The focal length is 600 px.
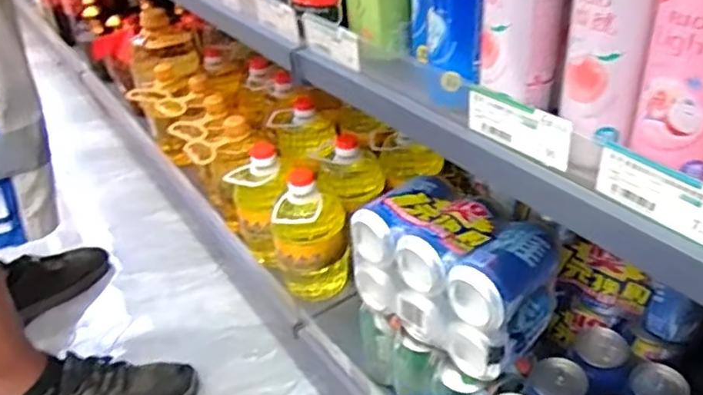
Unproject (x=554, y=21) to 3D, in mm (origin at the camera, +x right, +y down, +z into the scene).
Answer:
(140, -121, 394)

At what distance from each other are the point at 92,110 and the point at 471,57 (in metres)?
1.51

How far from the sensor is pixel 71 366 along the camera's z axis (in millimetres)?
842

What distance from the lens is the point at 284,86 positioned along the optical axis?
1069mm

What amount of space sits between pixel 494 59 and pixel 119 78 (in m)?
1.11

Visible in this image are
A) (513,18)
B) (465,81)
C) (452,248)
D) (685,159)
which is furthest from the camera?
(452,248)

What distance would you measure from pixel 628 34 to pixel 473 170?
18.34 inches

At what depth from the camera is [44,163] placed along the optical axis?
71.8cm

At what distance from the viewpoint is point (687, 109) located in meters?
0.32

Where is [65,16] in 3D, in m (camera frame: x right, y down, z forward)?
(-0.766, -0.495, 1.713)

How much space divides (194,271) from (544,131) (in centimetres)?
88.4

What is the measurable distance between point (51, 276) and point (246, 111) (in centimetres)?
43.4

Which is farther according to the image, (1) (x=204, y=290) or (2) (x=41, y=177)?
(1) (x=204, y=290)

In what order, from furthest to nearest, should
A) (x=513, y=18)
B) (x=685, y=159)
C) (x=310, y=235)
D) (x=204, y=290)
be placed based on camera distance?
(x=204, y=290) → (x=310, y=235) → (x=513, y=18) → (x=685, y=159)

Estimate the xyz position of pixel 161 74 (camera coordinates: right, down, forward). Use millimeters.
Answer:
(-344, -227, 1141)

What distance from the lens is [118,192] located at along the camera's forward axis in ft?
4.61

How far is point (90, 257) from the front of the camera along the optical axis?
112.7 cm

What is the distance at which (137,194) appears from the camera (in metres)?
1.37

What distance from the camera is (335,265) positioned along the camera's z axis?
2.721 ft

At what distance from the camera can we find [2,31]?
2.129ft

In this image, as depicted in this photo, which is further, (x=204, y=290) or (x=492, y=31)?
(x=204, y=290)

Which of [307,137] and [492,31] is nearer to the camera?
[492,31]

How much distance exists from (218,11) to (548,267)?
0.56 metres
